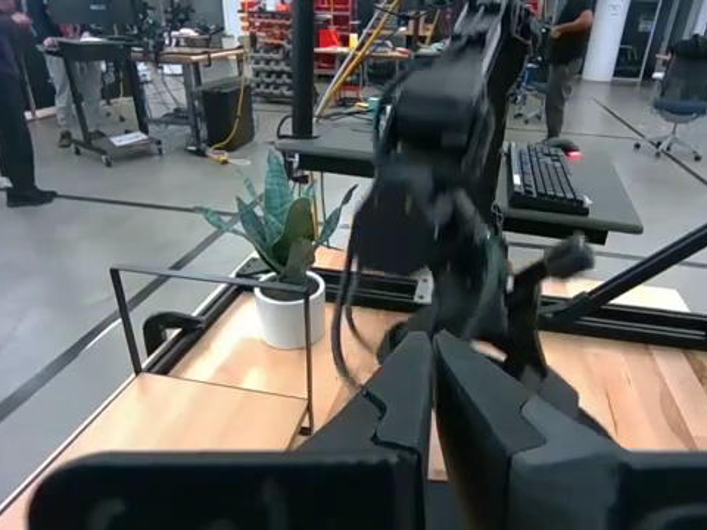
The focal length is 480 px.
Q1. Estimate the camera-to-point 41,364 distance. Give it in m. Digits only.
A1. 1.93

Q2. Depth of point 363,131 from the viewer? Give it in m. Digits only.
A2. 1.14

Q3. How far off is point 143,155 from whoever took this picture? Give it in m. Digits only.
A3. 4.25

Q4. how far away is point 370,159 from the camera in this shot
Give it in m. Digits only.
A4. 1.00

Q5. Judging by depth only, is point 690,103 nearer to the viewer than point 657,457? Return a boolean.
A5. false

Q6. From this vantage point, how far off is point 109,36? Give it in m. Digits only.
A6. 3.79

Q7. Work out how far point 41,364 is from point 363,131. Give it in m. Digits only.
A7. 1.63

